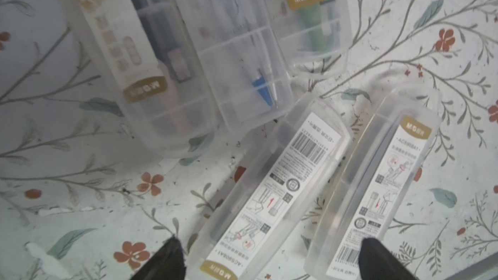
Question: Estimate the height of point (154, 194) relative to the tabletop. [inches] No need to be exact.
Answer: 0 in

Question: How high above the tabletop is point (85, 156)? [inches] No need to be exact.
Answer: 0 in

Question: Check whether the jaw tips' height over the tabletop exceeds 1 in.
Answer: yes

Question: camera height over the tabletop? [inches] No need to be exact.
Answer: 6 in

